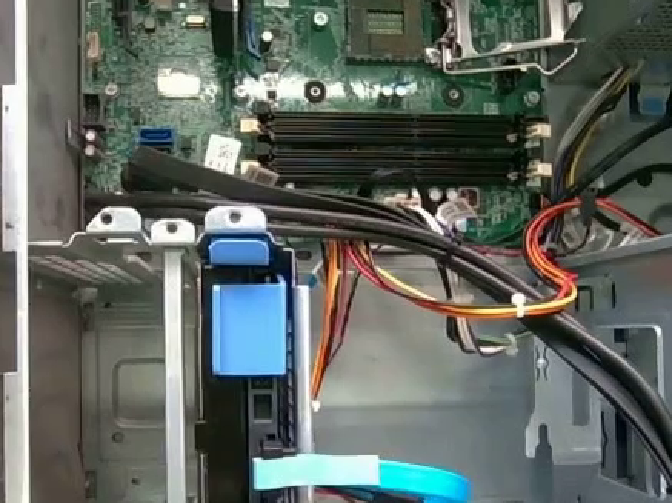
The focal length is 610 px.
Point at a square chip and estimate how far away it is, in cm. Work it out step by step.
Pixel: (383, 14)
Edge pixels: (348, 23), (422, 23)
Apparent size = 422 - 348 = 74 px
Real size ≈ 4.0 cm
Depth = focal length * real size / apparent size = 610 * 4.0 / 74 = 33.0 cm
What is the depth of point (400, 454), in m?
0.337
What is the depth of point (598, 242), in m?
0.311
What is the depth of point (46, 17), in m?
0.261
